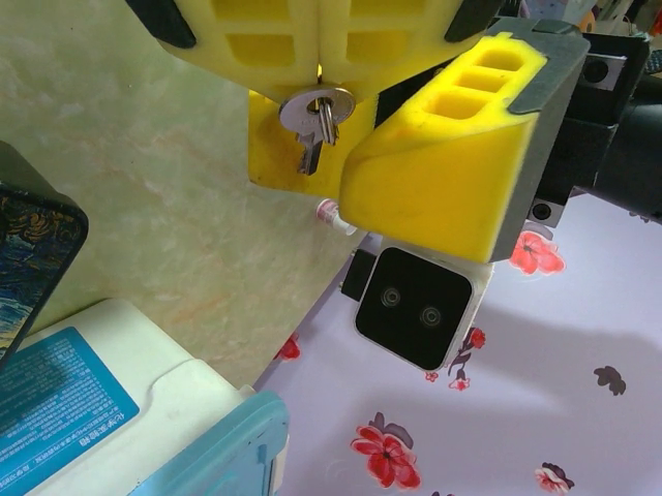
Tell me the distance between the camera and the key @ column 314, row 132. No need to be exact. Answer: approx. 0.09 m
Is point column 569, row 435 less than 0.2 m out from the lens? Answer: nope
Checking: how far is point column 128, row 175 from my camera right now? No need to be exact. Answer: approx. 0.29 m
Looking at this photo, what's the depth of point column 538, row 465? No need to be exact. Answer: approx. 0.56 m
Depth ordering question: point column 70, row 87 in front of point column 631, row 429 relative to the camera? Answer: yep
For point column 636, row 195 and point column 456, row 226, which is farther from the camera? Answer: point column 636, row 195
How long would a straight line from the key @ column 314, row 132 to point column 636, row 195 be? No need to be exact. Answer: approx. 0.16 m
